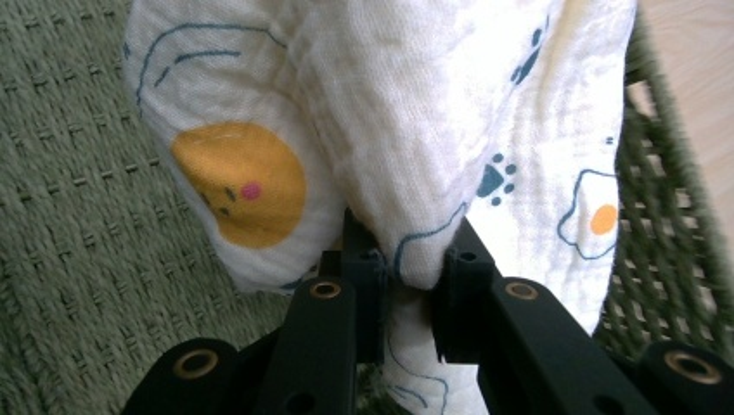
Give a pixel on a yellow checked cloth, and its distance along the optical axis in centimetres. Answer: I don't see a yellow checked cloth.
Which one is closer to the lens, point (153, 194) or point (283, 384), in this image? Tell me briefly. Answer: Should be point (283, 384).
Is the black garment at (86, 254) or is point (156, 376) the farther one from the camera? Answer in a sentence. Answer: I don't see any black garment in this image.
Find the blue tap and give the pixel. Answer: I can't find the blue tap in this picture.
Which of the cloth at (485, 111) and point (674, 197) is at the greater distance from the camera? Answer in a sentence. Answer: The farther one is point (674, 197).
